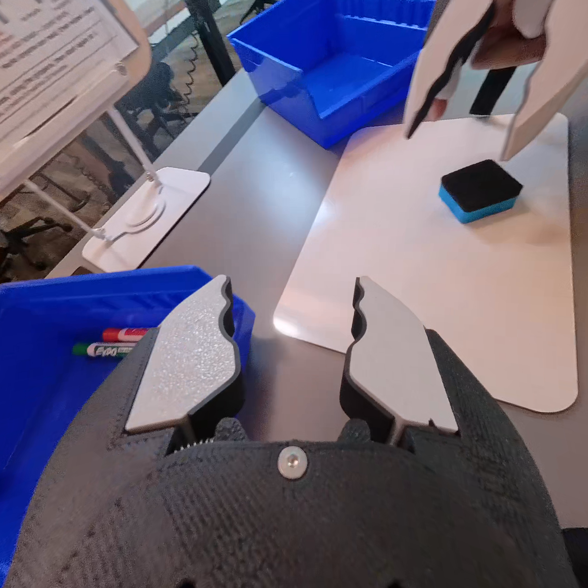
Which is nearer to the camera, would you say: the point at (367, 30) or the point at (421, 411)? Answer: the point at (421, 411)
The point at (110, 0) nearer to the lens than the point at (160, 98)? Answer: yes
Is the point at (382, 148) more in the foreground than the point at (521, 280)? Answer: no
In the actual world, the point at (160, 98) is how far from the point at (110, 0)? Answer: 240.8 cm
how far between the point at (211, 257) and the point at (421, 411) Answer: 31.4 cm
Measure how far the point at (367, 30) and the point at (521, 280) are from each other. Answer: 48.2 cm
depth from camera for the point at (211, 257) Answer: 33.1 cm
